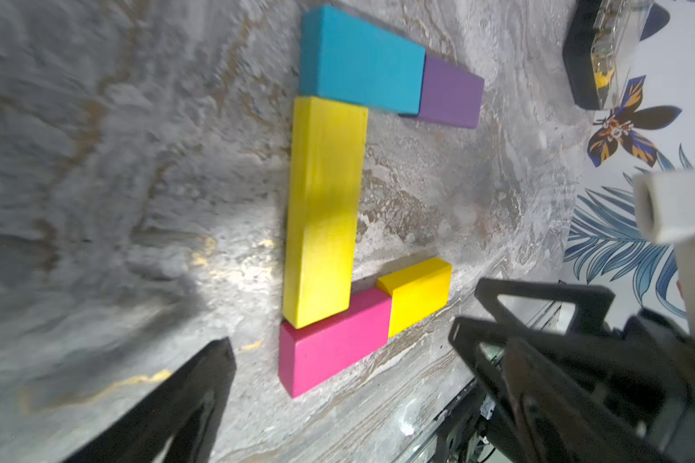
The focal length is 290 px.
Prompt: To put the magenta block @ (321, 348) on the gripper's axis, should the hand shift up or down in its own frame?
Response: Go down.

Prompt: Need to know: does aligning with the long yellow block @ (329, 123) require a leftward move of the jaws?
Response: Yes

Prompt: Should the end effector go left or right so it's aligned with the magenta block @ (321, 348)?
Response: The answer is left.

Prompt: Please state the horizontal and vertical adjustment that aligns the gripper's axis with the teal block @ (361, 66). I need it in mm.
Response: Move the gripper 3 mm left and 79 mm up.

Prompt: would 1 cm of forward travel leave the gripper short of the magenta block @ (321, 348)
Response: Yes

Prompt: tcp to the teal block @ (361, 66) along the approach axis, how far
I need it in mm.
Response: 62 mm in the pointing direction.

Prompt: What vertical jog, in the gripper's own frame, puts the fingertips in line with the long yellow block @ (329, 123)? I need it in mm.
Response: The gripper should go 61 mm up.

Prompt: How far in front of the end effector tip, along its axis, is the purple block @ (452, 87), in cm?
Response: 10.4 cm.

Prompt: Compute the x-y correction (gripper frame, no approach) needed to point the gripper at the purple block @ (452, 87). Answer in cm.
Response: Shift 4.7 cm right and 6.6 cm up.

